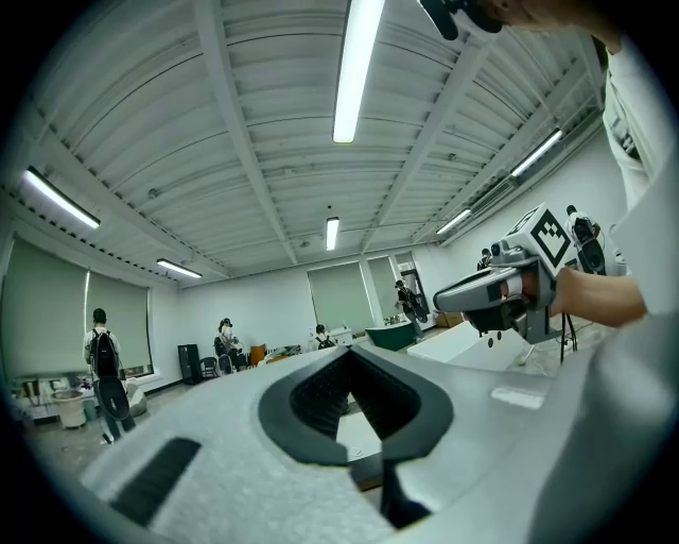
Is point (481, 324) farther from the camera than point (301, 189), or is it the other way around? point (301, 189)
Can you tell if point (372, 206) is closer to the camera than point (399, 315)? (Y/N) Y
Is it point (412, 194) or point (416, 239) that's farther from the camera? point (416, 239)
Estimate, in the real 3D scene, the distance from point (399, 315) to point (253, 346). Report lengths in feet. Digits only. 13.7
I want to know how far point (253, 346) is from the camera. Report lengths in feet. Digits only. 11.7
